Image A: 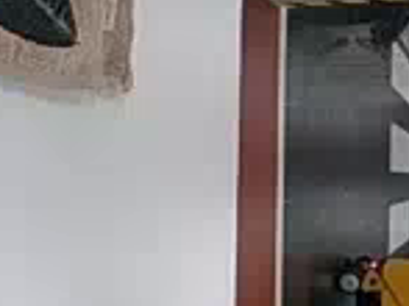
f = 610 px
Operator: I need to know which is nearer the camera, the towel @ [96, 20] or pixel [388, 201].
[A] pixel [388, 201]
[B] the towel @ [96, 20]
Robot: B
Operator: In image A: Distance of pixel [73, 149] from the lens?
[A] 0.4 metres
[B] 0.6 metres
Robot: A
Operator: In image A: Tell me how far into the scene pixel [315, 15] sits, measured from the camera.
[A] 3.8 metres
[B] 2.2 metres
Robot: A
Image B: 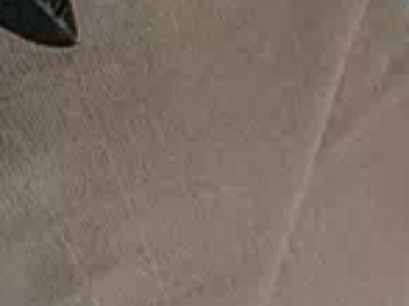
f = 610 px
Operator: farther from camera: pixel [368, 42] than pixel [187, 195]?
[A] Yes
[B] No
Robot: A
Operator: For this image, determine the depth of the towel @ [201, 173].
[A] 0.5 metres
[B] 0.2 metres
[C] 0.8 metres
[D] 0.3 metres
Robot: D
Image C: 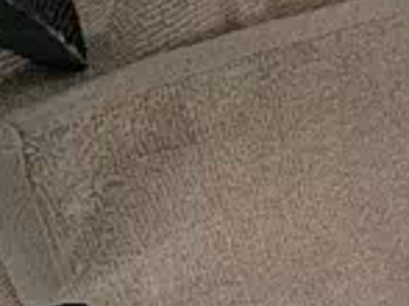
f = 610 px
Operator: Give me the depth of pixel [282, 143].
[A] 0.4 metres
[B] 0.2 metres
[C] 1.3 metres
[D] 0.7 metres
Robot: B
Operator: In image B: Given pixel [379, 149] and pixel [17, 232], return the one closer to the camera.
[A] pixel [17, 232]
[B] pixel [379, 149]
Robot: A
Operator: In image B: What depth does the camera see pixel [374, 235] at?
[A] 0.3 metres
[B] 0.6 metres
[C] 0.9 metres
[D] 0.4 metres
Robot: D
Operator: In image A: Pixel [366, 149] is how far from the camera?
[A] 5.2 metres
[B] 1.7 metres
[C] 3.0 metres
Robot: A
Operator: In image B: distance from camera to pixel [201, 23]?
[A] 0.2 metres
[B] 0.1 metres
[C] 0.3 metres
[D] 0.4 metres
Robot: C
